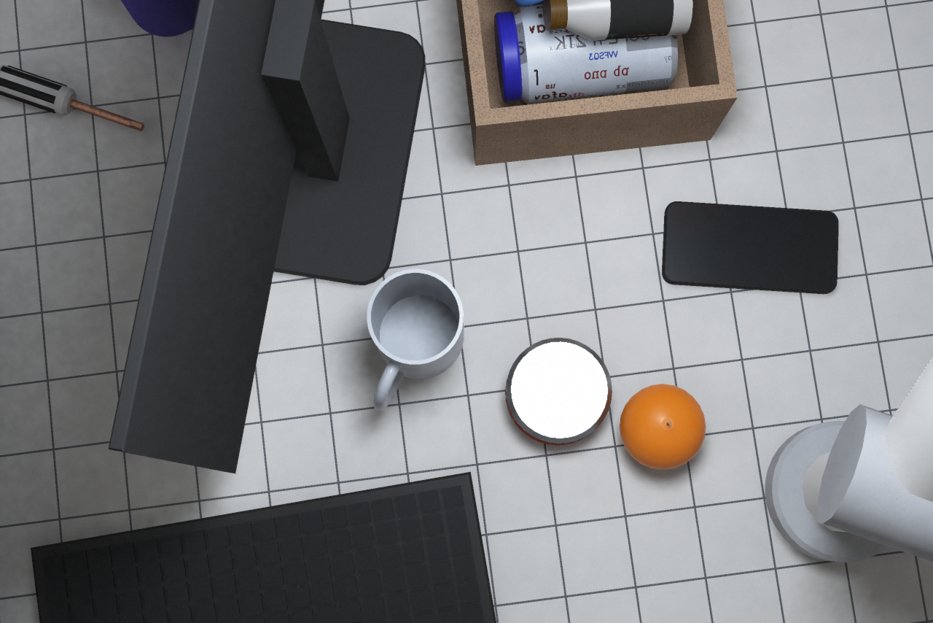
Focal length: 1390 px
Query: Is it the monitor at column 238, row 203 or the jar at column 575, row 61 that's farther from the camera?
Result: The jar.
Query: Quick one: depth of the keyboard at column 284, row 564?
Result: Somewhere near 111.0cm.
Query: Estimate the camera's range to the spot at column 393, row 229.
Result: I'd say 115.5cm.
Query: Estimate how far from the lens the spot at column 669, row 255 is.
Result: The spot at column 669, row 255 sits about 115.3cm away.
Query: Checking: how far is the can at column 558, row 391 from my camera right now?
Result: Looks like 110.9cm.
